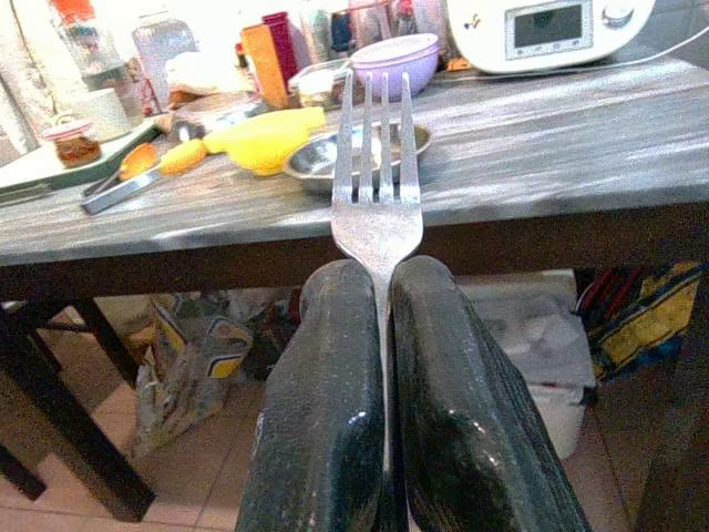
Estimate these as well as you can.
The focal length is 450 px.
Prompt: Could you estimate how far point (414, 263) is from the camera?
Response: Estimated at 0.095 m.

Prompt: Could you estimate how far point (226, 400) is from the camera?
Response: Estimated at 1.254 m.

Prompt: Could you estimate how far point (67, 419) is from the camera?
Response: Estimated at 0.846 m.

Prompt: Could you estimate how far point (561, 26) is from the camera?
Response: Estimated at 0.668 m.

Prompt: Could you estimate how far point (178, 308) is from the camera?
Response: Estimated at 1.091 m.

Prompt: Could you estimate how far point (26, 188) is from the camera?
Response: Estimated at 0.722 m.

